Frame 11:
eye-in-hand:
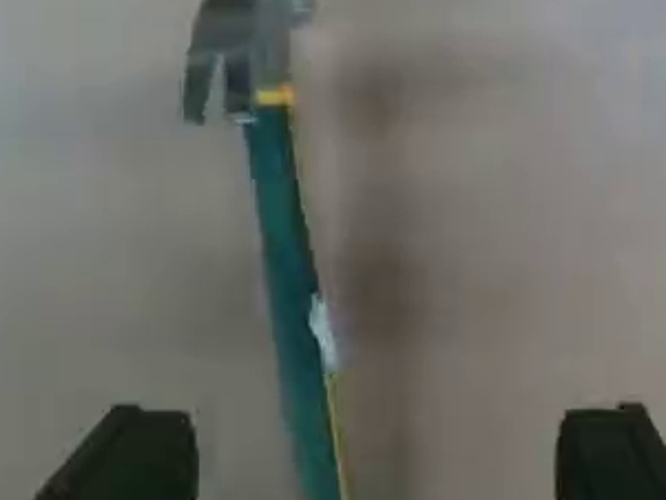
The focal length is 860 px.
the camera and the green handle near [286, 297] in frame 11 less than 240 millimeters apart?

Nope

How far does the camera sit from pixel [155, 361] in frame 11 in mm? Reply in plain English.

Relative to the camera, pixel [155, 361] in frame 11 sits at a depth of 401 millimeters.

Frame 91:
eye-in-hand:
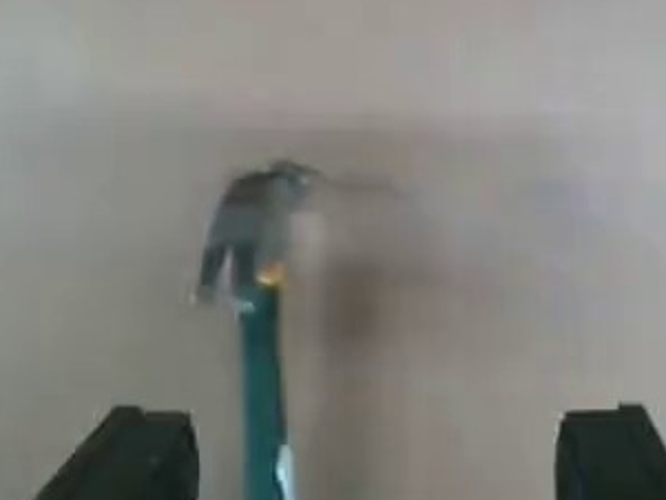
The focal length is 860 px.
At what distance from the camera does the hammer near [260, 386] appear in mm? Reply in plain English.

The estimated depth of the hammer near [260, 386] from the camera is 441 millimeters.

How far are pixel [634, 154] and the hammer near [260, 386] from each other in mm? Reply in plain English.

The actual distance between pixel [634, 154] and the hammer near [260, 386] is close to 216 millimeters.

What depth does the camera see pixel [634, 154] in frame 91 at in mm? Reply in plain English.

The depth of pixel [634, 154] in frame 91 is 398 millimeters.

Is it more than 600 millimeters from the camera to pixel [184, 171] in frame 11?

Nope

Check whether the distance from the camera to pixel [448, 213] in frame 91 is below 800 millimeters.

Yep

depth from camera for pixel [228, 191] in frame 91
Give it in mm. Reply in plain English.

From the lens, pixel [228, 191] in frame 91 is about 431 millimeters away.

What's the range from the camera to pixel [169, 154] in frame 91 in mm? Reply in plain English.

The depth of pixel [169, 154] in frame 91 is 444 millimeters.

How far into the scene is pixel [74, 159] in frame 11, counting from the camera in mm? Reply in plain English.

The z-distance from the camera to pixel [74, 159] in frame 11 is 387 millimeters.

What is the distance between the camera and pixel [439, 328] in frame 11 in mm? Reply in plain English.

The z-distance from the camera to pixel [439, 328] in frame 11 is 371 millimeters.

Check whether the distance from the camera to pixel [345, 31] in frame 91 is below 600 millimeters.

Yep

